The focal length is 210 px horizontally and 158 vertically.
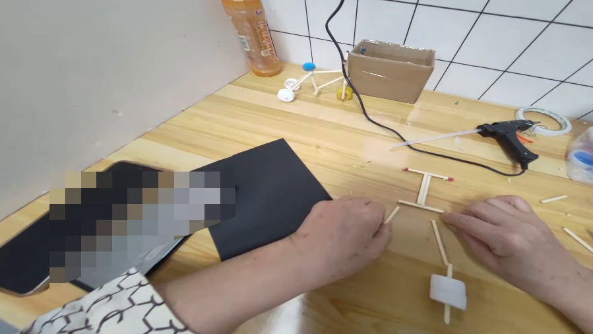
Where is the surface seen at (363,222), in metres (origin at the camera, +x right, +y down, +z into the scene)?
(0.060, 0.065, 0.184)

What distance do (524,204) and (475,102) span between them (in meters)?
0.31

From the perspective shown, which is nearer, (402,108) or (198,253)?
(198,253)

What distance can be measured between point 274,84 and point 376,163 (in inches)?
12.66

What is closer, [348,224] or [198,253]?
[348,224]

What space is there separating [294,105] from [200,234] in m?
0.29

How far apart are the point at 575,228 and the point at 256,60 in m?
0.62

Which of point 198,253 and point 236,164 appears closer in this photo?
point 198,253

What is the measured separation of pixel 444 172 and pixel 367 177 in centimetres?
11.6

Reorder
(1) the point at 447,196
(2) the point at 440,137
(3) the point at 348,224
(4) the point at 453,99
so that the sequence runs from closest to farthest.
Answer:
1. (3) the point at 348,224
2. (1) the point at 447,196
3. (2) the point at 440,137
4. (4) the point at 453,99

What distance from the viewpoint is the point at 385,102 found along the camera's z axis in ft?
1.19

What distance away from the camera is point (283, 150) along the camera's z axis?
0.33m

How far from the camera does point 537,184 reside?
231 mm

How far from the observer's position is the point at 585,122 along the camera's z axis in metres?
0.26

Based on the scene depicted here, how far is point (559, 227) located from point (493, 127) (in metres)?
0.20

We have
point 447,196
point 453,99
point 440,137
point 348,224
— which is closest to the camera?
point 348,224

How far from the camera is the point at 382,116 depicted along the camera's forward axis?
344 millimetres

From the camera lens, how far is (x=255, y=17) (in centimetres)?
33.0

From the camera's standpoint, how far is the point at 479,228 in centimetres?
17.5

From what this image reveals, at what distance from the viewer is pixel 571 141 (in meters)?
0.25

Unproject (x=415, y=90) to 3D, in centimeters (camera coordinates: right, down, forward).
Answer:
(21.4, -18.4, 31.9)

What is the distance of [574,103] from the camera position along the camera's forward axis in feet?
0.86

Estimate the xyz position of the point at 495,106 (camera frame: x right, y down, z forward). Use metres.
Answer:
(0.407, -0.161, 0.323)
